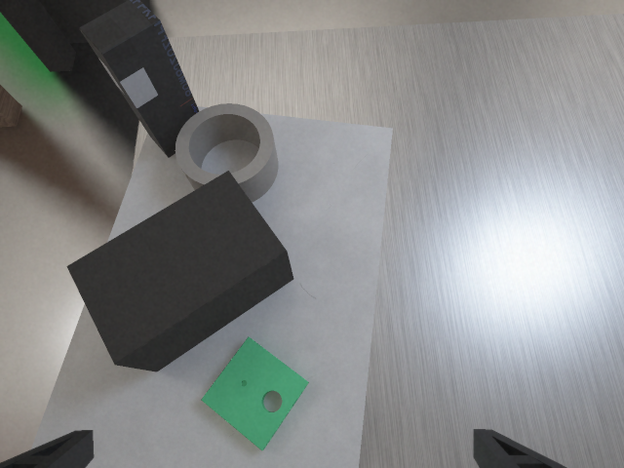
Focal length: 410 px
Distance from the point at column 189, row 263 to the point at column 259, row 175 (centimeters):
12.9
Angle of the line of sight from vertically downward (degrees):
22
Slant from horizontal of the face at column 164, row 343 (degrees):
90
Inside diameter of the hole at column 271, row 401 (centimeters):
1.8
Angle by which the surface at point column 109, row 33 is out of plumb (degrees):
90
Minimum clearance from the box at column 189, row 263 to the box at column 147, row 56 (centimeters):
11.2
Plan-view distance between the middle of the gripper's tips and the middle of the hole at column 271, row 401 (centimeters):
3.7
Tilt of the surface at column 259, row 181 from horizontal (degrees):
90
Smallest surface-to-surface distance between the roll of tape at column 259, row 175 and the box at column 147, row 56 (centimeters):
0.9
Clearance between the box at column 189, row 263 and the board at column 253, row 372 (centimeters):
2.5
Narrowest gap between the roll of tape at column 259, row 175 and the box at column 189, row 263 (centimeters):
0.7
